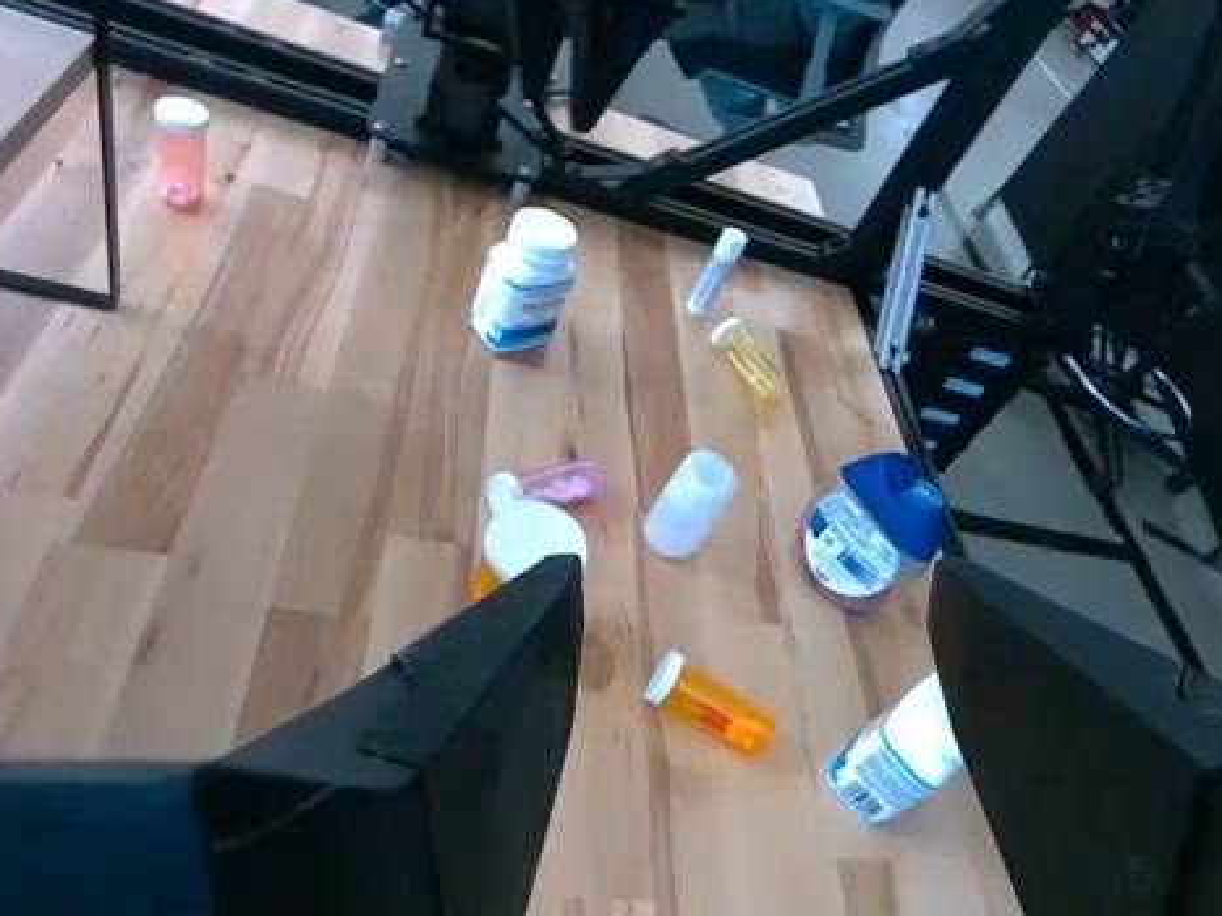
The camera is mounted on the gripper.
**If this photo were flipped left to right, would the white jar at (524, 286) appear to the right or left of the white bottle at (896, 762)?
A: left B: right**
B

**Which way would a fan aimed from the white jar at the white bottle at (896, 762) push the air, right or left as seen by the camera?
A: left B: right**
B

